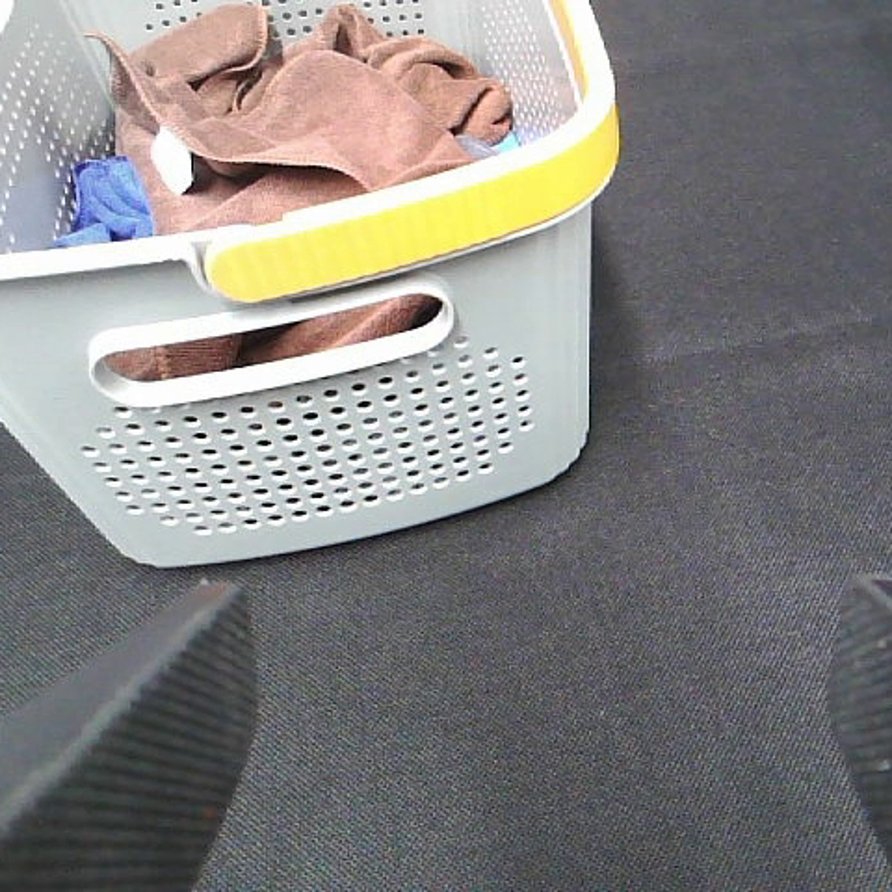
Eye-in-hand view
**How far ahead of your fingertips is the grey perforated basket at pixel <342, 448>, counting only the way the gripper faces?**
23.9 centimetres.

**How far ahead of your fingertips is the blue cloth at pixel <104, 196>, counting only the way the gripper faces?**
38.8 centimetres.

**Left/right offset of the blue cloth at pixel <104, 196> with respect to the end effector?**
22.0 centimetres to the left.

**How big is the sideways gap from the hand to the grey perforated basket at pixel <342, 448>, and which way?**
7.6 centimetres to the left.

